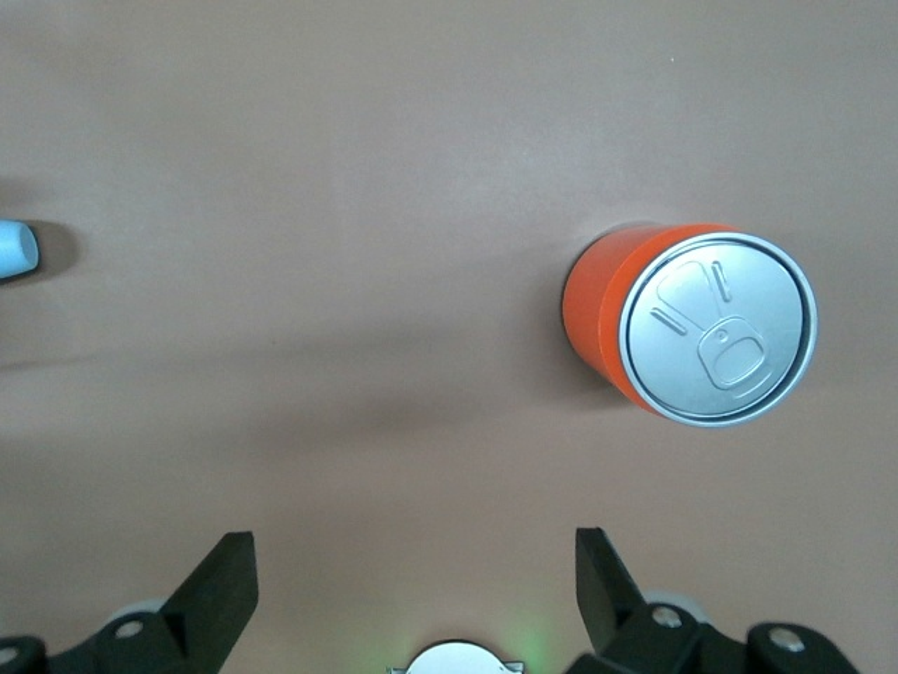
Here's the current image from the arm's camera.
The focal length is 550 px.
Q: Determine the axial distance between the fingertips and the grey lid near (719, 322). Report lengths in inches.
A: about 11.4in
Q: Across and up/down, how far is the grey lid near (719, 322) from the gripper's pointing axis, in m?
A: right: 0.235m / up: 0.040m
